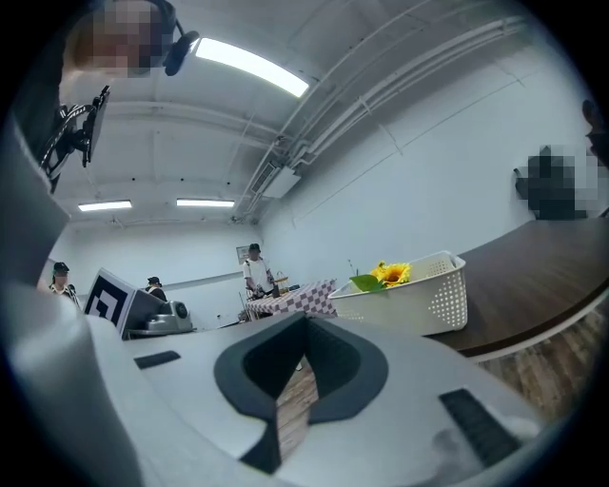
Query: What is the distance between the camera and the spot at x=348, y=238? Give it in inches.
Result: Estimated at 89.7 inches.
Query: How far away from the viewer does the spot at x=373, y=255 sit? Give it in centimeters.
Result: Looks like 200.1 centimeters.
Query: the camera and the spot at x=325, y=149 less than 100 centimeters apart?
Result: no
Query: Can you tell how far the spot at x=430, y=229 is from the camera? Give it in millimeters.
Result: It's 1415 millimeters away.
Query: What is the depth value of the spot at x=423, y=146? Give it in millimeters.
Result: Depth: 1301 millimeters.
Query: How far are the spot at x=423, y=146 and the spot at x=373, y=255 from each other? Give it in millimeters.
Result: It's about 1625 millimeters.
